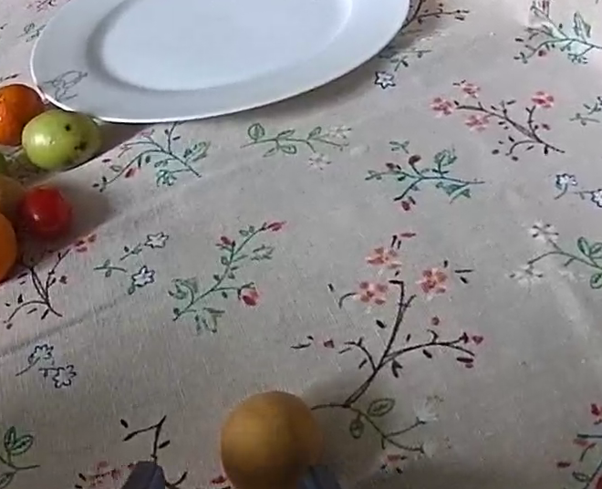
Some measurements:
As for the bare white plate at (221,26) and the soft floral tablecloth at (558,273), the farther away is the bare white plate.
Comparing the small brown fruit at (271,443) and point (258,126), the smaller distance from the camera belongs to the small brown fruit at (271,443).
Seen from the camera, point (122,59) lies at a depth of thirty-five centimetres.
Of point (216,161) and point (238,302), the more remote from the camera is point (216,161).
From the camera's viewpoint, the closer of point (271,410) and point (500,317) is point (271,410).
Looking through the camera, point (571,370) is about nineteen centimetres away.
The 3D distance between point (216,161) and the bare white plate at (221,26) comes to eleven centimetres.
